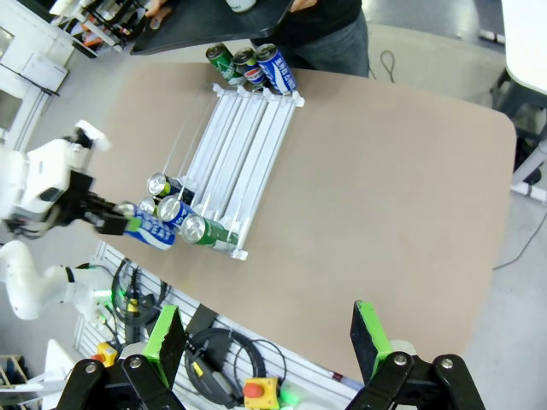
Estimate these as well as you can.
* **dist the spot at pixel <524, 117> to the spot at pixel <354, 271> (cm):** 149.0
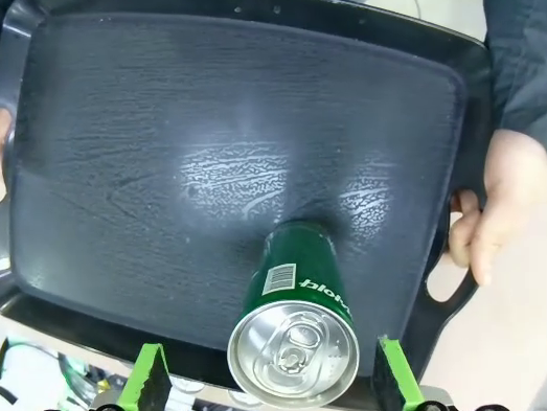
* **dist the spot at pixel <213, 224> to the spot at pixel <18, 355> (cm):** 79.4
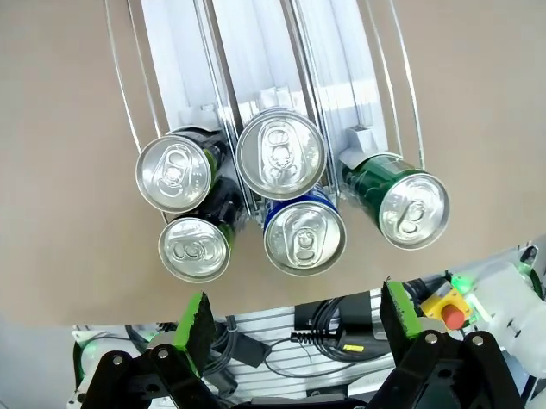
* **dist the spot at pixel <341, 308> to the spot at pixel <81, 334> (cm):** 57.4
